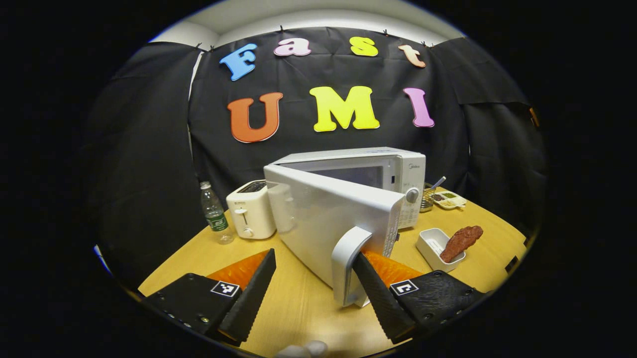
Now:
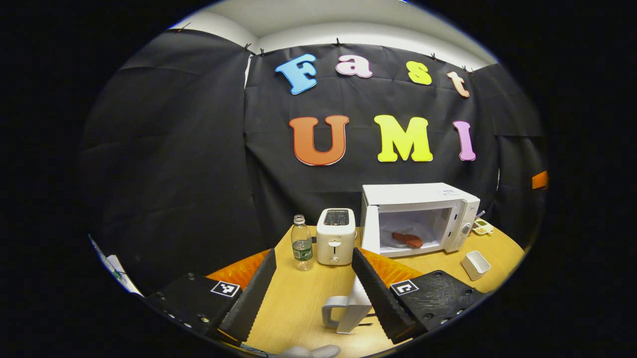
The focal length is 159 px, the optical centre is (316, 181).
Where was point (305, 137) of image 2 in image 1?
[241, 117]
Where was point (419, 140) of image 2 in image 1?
[361, 108]
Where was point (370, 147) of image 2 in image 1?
[306, 119]
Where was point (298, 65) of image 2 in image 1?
[240, 55]
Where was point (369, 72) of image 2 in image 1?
[307, 50]
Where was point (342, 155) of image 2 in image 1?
[276, 129]
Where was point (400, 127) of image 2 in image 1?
[339, 96]
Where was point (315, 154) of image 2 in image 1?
[250, 132]
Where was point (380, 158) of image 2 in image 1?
[317, 128]
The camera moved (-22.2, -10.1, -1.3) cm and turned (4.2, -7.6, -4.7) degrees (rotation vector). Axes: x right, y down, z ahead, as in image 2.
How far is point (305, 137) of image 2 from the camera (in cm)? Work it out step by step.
Match in image 1: (241, 117)
Lens distortion: too large to triangulate
Estimated depth ≈ 84.4 cm
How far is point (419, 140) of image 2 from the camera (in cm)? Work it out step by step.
Match in image 1: (361, 108)
Lens distortion: too large to triangulate
Estimated depth ≈ 77.6 cm
